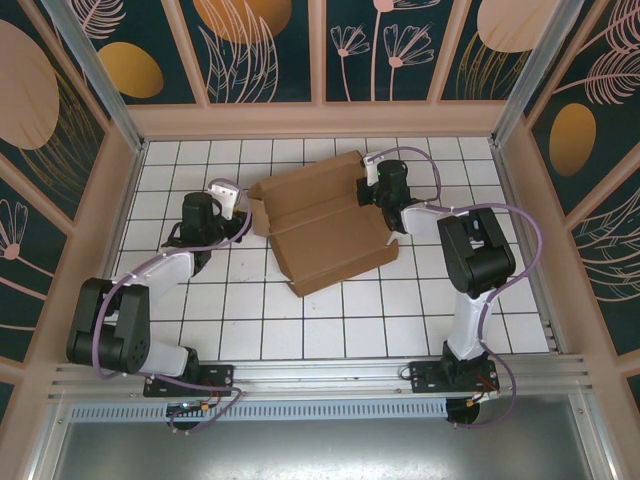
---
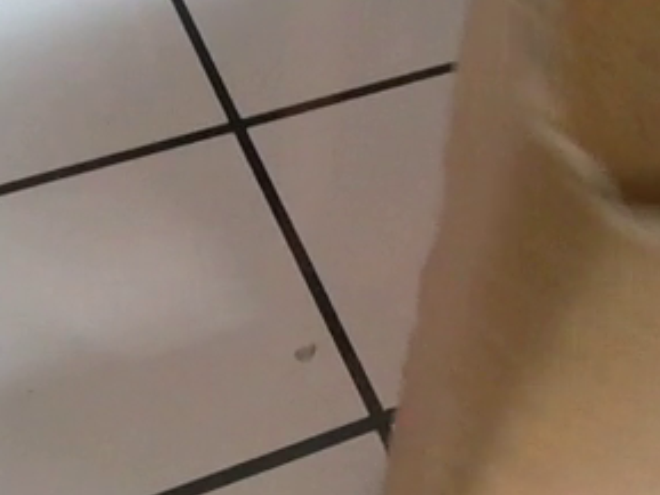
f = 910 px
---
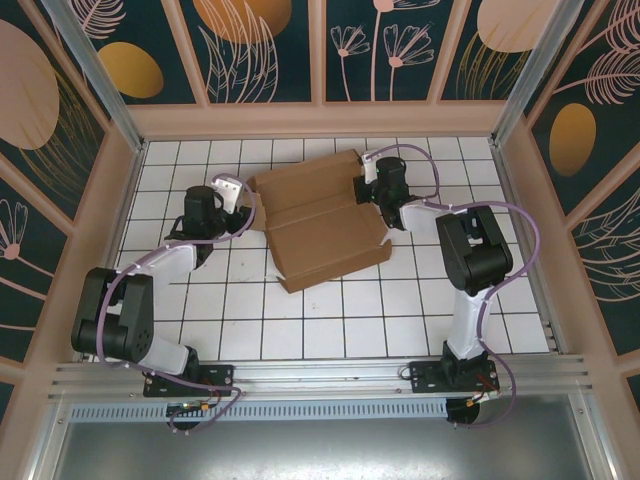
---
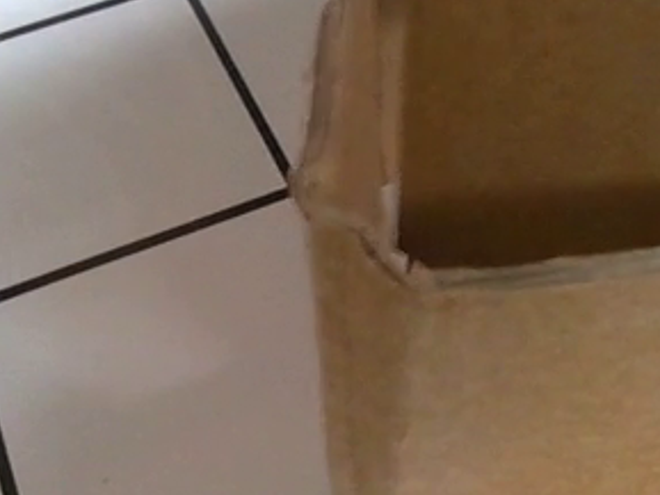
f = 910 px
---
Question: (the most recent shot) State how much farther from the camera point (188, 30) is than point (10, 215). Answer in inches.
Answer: Around 1.6in.

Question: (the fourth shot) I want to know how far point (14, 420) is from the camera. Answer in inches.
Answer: Around 8.8in.

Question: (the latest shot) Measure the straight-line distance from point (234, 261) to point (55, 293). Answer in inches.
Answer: Around 2.0in.

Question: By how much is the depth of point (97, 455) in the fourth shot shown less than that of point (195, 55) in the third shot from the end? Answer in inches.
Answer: 2.5in.

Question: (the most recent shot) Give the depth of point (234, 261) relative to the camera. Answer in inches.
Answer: Around 9.9in.

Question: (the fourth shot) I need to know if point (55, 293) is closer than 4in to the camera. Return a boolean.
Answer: False

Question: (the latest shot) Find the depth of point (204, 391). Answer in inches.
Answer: Around 9.0in.

